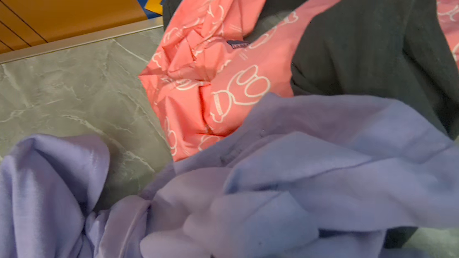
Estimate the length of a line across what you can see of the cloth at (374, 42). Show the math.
True size ~ 12.1 cm
Endpoints: (309, 24), (455, 64)
Size in the image = sqrt((455 - 309)**2 + (64 - 24)**2) = 151 px
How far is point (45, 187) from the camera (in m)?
0.28
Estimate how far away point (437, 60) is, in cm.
21.6
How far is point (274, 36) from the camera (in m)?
0.29
